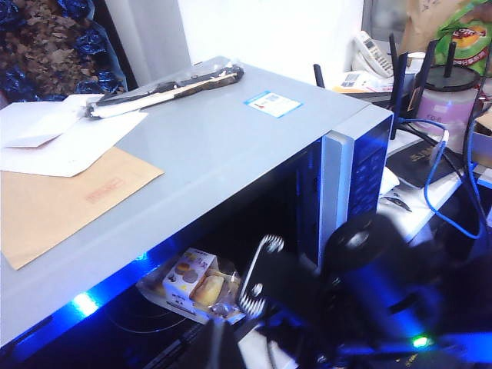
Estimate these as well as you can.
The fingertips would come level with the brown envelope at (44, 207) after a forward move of 7.8in.
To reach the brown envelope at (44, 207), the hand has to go left.
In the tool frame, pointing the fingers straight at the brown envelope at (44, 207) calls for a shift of 7.0in left and 3.6in down.
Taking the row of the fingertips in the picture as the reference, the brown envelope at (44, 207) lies above it.
